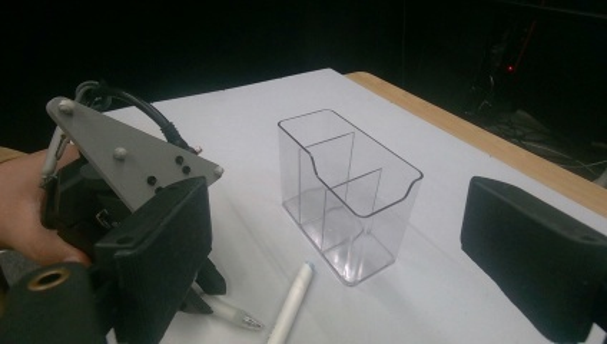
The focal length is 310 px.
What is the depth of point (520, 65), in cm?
178.6
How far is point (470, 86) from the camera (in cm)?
158.8
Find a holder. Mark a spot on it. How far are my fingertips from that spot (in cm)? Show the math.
Where the fingertips would meet: pixel (328, 190), depth ≈ 11.2 cm
Holder: pixel (351, 194), depth ≈ 26.6 cm
Ahead = object depth − fingertip depth = 26.6 − 11.2 = 15.4 cm
Right of the fingertips ≈ 3.2 cm
Down from the fingertips ≈ 1.3 cm
Distance = √(ahead² + right² + down²) = √(15.4² + 3.2² + 1.3²) = 15.8 cm
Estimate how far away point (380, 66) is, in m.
1.42
